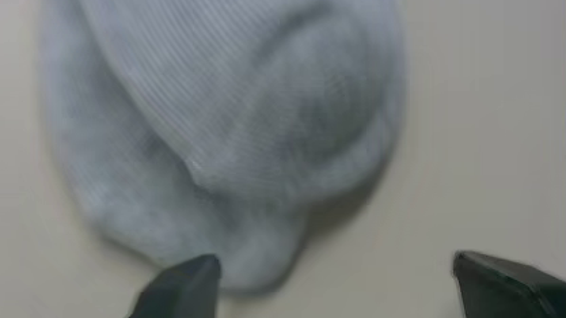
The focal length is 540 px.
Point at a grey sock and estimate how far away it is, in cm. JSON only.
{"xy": [223, 53], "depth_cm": 10.0}
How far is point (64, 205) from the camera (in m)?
0.117
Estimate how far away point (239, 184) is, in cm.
11.2
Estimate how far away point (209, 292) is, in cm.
8.7
